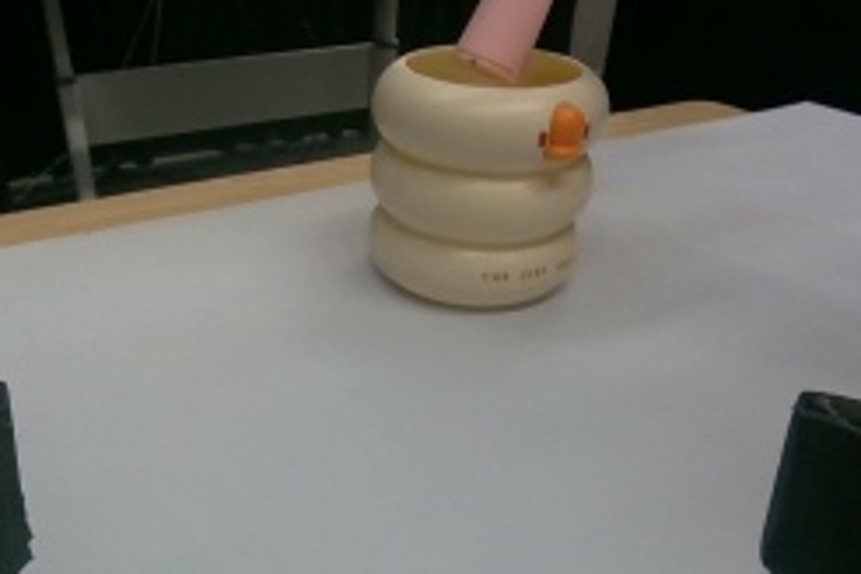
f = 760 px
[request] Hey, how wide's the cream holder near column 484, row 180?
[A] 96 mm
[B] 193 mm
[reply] [A] 96 mm
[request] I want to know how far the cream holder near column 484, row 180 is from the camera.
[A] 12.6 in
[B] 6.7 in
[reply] [A] 12.6 in
